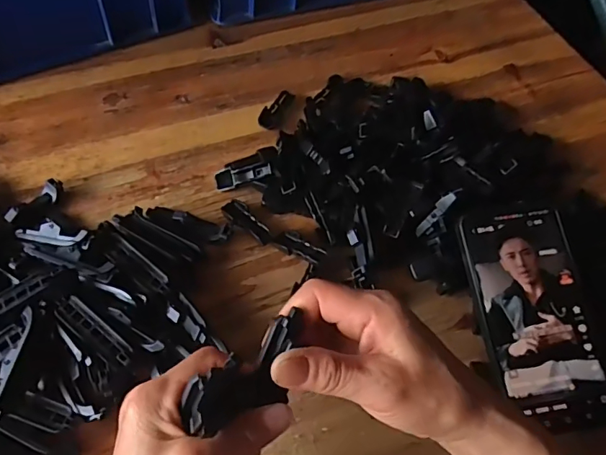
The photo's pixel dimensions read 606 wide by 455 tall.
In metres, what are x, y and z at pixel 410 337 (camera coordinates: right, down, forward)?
(0.054, 0.056, 0.245)

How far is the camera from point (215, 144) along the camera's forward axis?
449 millimetres

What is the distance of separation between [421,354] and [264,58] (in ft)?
1.258

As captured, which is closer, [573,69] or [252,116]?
[252,116]

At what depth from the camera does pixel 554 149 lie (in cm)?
48.4

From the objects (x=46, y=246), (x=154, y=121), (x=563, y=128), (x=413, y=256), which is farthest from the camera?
(x=563, y=128)

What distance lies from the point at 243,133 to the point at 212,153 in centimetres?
3.9

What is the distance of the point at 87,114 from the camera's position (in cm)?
45.1

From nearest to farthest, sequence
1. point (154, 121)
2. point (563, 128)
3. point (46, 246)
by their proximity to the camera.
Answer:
point (46, 246)
point (154, 121)
point (563, 128)

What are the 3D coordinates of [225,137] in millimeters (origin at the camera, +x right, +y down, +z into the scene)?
(-75, -85, 456)

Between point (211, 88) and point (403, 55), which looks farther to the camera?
point (403, 55)

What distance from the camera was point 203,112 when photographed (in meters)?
0.470

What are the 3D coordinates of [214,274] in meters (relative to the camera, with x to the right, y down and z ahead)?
(-0.071, 0.037, 0.373)

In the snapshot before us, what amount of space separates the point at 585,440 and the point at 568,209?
184mm

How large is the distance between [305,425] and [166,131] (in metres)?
0.292

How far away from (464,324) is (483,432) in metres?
0.143

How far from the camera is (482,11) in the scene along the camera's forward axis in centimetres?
59.6

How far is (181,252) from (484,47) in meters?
0.412

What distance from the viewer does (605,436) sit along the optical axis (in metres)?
0.340

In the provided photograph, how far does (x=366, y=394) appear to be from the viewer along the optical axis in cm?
23.3

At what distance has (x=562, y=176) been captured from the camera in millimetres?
460

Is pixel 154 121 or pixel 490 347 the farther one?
pixel 154 121

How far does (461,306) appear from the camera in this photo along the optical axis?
38.8 centimetres
